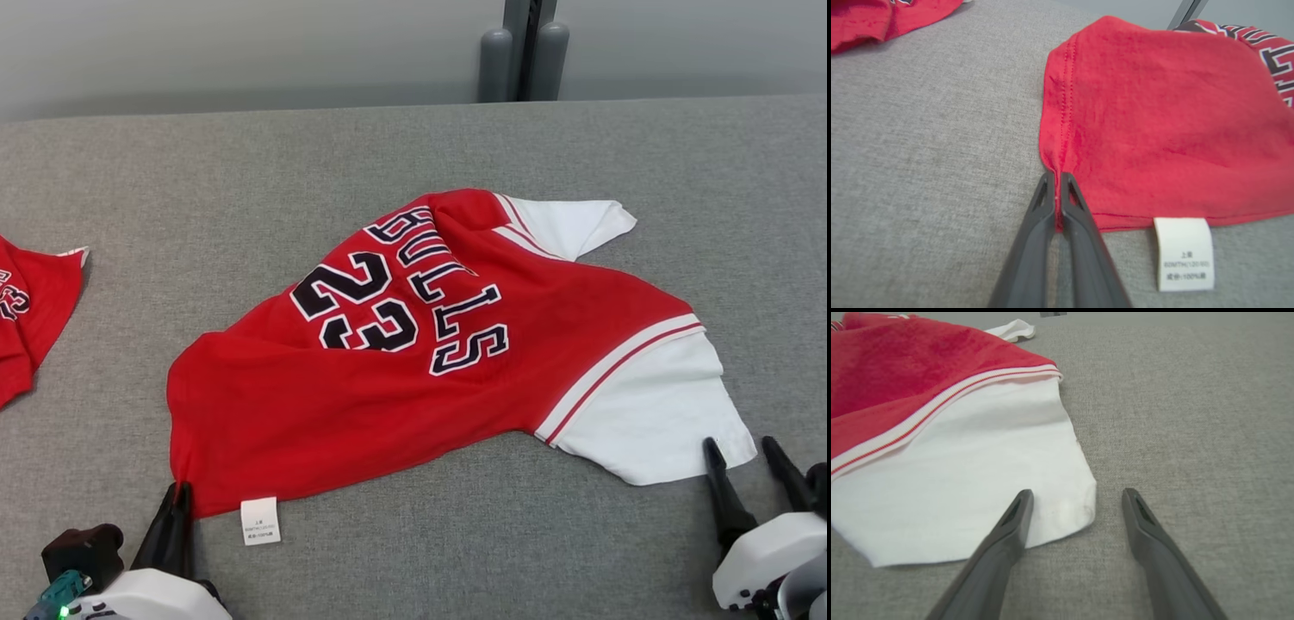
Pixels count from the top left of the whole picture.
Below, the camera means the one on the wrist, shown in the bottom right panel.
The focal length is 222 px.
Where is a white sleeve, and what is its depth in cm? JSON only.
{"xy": [966, 476], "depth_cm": 11.3}
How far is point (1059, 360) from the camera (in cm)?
18.1
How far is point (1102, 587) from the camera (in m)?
0.08
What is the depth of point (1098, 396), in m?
0.14
